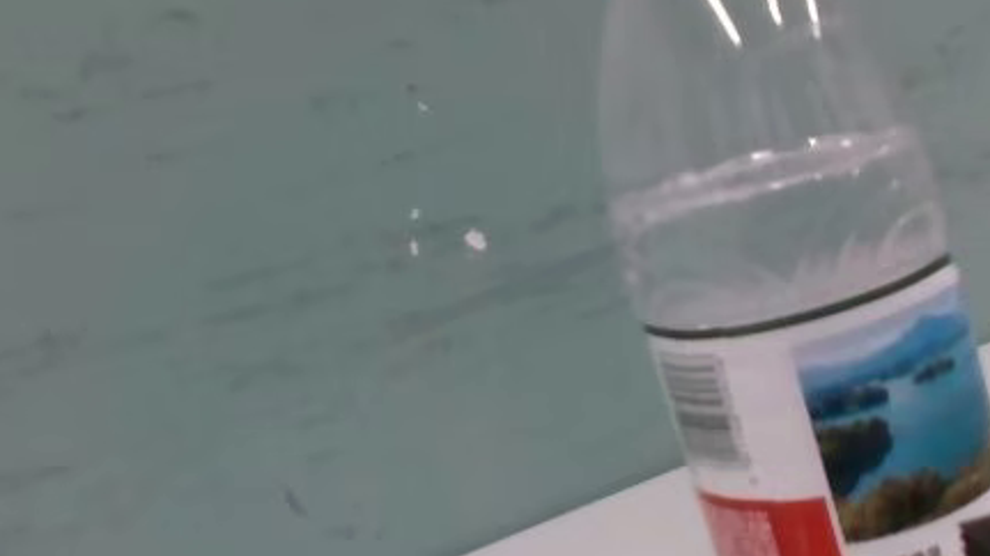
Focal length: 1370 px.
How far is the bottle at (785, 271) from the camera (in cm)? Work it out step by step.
Physical size ≈ 6.1 cm
Edge pixels: (635, 310), (945, 231)
Apparent size = √((945 - 635)² + (310 - 231)²) = 320 px
Distance from the camera = focal length · physical size / apparent size = 1370 · 6.1 / 320 = 26.1 cm
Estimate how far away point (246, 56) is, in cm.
52.8
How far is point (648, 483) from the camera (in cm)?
59.1
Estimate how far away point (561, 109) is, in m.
0.569
